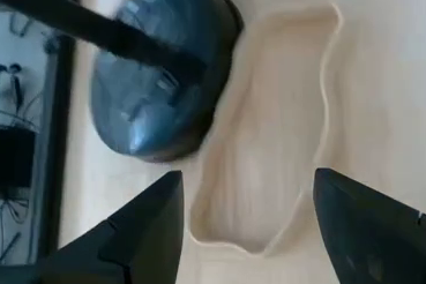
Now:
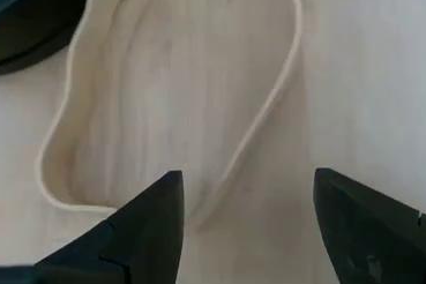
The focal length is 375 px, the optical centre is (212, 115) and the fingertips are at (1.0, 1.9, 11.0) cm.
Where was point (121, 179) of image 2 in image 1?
[238, 223]
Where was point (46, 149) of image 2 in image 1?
[194, 208]
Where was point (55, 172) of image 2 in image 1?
[197, 221]
